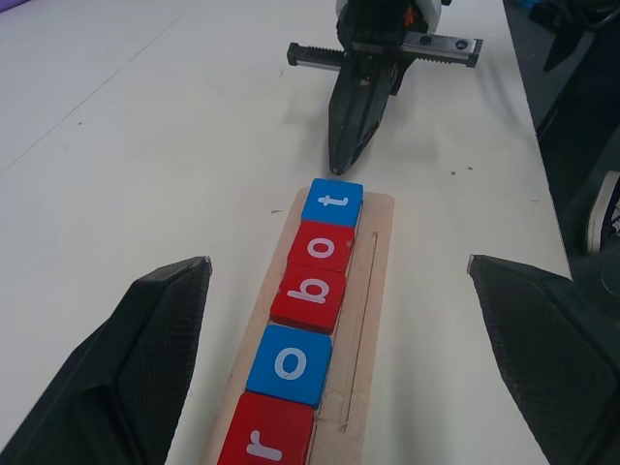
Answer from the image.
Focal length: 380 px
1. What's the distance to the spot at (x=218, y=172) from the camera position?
0.256 m
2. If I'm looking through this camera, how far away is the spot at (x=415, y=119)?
0.284 m
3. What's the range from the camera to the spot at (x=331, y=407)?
0.147 m
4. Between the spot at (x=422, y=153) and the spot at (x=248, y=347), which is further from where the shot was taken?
the spot at (x=422, y=153)
